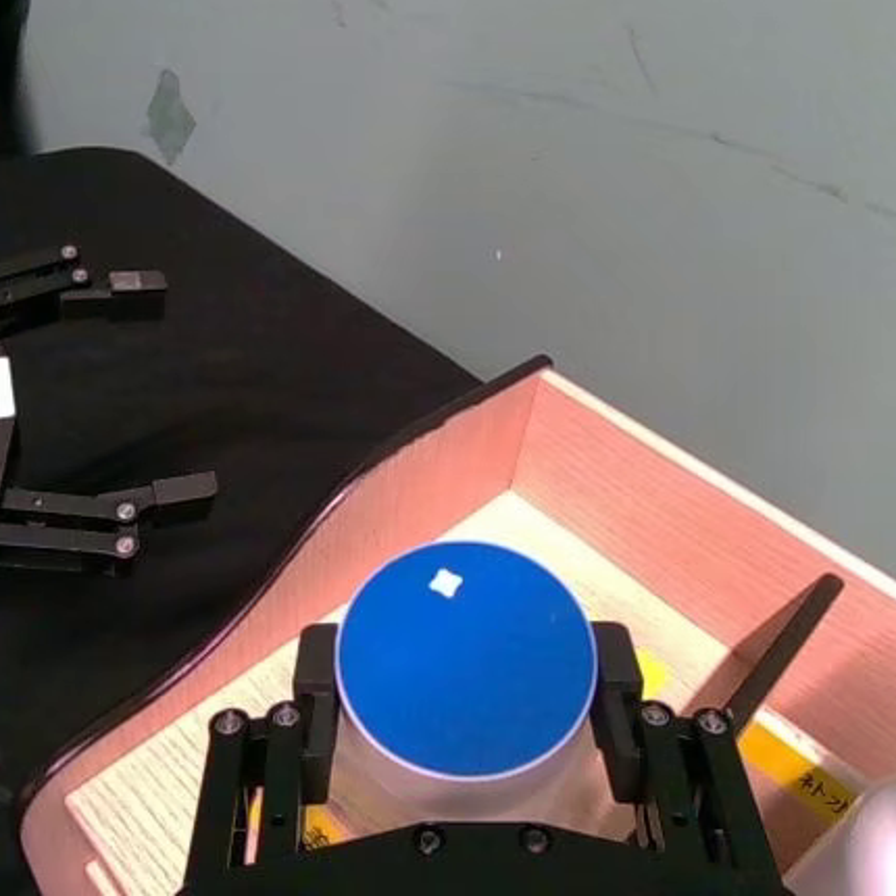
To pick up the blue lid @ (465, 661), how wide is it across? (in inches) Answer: About 1.8 inches.
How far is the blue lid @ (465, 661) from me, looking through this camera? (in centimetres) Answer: About 14.6 centimetres.
